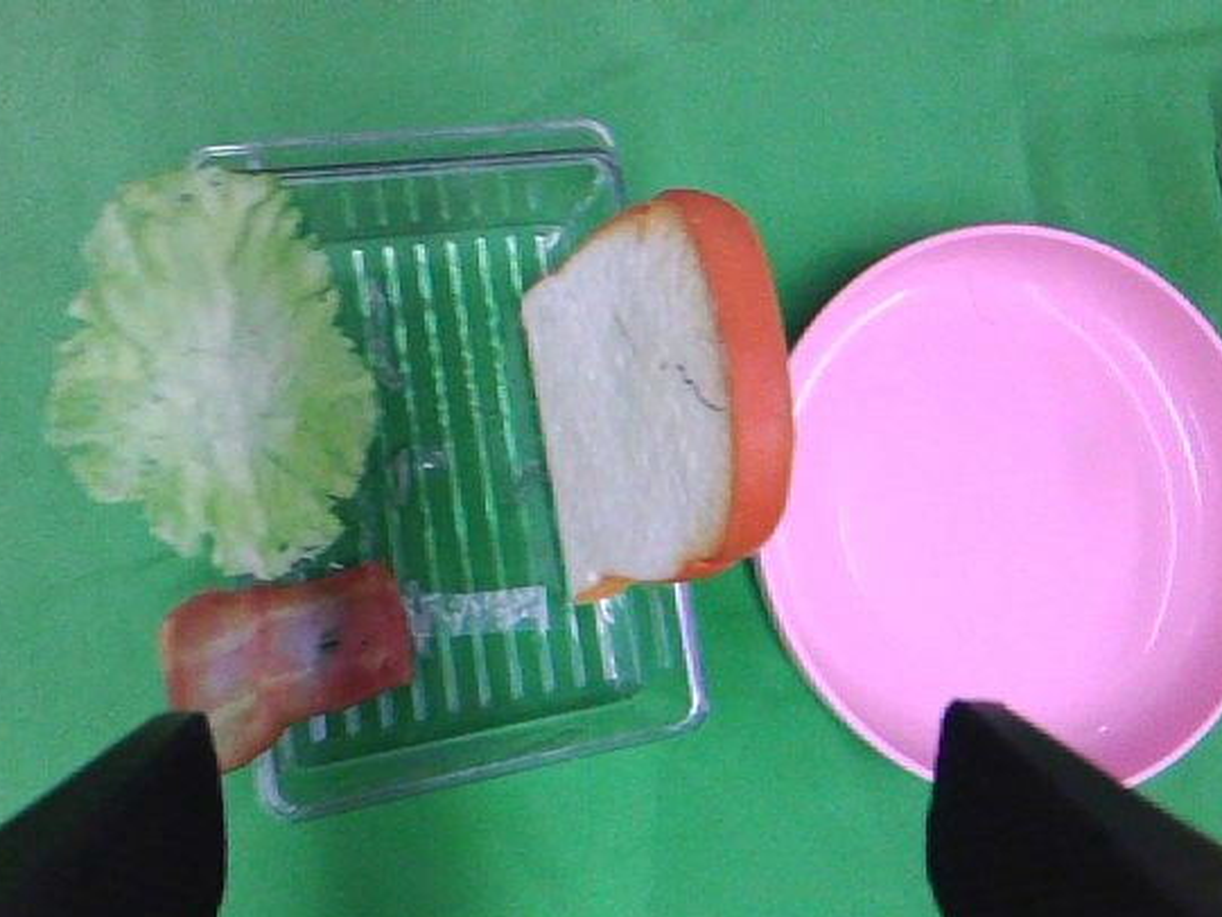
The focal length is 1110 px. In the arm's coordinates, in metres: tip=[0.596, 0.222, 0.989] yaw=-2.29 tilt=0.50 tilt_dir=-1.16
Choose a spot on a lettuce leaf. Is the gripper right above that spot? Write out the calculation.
Lettuce leaf: pixel (213, 400)
Going straight down, the gripper lands at: (380, 651)
Offset right in the picture ≈ -0.052 m
Offset up in the picture ≈ 0.071 m
Picture right, in the arm's axes = (cos(yaw), sin(yaw)) = (cos(-2.29), sin(-2.29)) = (-0.659, -0.752)
Picture up, in the arm's axes = (-sin(yaw), cos(yaw)) = (0.752, -0.659)
Move = offset right · picture right + offset up · picture up = -0.052 · (-0.659, -0.752) + 0.071 · (0.752, -0.659) = (0.088, -0.008) m
Goal = tip + move = (0.596, 0.222) + (0.088, -0.008) = (0.684, 0.214) m
Distance to move = √(0.088² + (-0.008)²) = 0.088 m
Lined up (within 0.02 m)? 0.088 ≥ 0.02, so no
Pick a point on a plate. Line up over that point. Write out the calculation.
Plate: pixel (1033, 520)
Going straight down, the gripper lands at: (380, 651)
Offset right in the picture ≈ 0.246 m
Offset up in the picture ≈ 0.052 m
Picture right, in the arm's axes = (cos(yaw), sin(yaw)) = (cos(-2.29), sin(-2.29)) = (-0.659, -0.752)
Picture up, in the arm's axes = (-sin(yaw), cos(yaw)) = (0.752, -0.659)
Move = offset right · picture right + offset up · picture up = 0.246 · (-0.659, -0.752) + 0.052 · (0.752, -0.659) = (-0.123, -0.219) m
Goal = tip + move = (0.596, 0.222) + (-0.123, -0.219) = (0.473, 0.003) m
Distance to move = √((-0.123)² + (-0.219)²) = 0.251 m
Lined up already (within 0.02 m)? 0.251 ≥ 0.02, so no
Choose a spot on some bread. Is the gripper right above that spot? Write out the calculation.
Bread: pixel (656, 328)
Going straight down, the gripper lands at: (380, 651)
Offset right in the picture ≈ 0.061 m
Offset up in the picture ≈ 0.090 m
Picture right, in the arm's axes = (cos(yaw), sin(yaw)) = (cos(-2.29), sin(-2.29)) = (-0.659, -0.752)
Picture up, in the arm's axes = (-sin(yaw), cos(yaw)) = (0.752, -0.659)
Move = offset right · picture right + offset up · picture up = 0.061 · (-0.659, -0.752) + 0.090 · (0.752, -0.659) = (0.027, -0.105) m
Goal = tip + move = (0.596, 0.222) + (0.027, -0.105) = (0.623, 0.117) m
Distance to move = √(0.027² + (-0.105)²) = 0.108 m
Lined up (within 0.02 m)? 0.108 ≥ 0.02, so no
